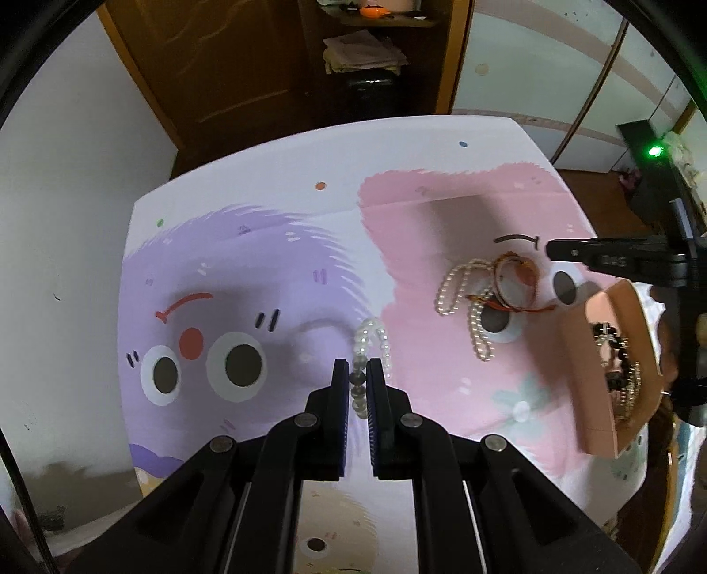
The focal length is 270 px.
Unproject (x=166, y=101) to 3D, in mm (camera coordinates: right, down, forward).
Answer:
(-980, -1047, 889)

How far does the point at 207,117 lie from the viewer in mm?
1108

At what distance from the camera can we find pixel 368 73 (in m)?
0.79

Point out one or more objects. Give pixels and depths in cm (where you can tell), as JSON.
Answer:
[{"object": "cartoon-printed table mat", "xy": [274, 247], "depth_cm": 27.4}, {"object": "peach-pink jewelry tray", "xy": [594, 375]}]

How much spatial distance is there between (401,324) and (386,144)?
24.0 cm

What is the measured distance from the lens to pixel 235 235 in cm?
28.3

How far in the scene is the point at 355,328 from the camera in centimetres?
24.5

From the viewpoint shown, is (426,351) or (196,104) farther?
(196,104)

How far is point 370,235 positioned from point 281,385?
17.0cm

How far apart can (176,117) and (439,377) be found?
1.69m

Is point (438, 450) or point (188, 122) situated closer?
point (438, 450)

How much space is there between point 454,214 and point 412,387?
0.624ft

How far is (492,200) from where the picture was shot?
285 mm

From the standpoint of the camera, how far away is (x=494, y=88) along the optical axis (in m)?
0.66

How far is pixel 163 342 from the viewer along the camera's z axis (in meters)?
0.25

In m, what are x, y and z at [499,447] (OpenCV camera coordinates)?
(0.042, 0.042, 0.061)

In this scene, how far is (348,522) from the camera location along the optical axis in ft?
0.61

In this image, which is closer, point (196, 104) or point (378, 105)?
point (378, 105)
